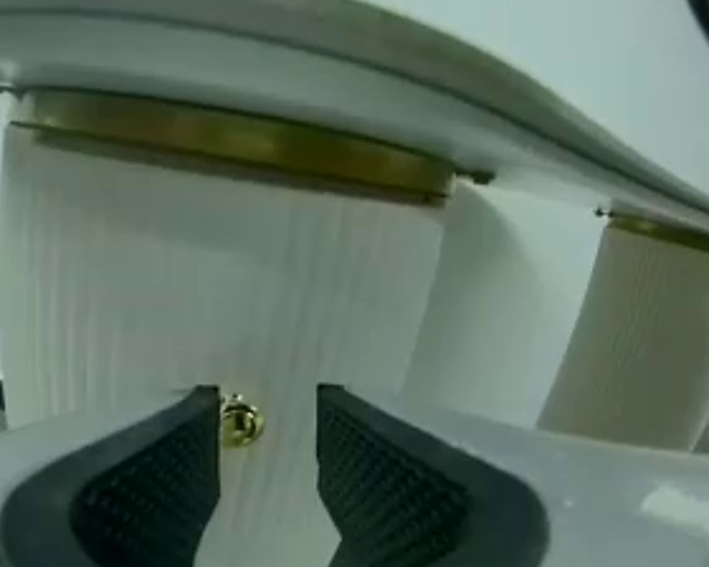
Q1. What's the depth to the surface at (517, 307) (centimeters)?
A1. 88.8

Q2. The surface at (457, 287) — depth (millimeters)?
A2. 829

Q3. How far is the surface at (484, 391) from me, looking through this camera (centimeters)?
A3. 95.0

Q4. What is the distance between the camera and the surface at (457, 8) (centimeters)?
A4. 65.4

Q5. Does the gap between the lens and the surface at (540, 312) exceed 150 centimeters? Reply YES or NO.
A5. NO

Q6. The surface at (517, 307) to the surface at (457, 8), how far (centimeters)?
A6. 66.6

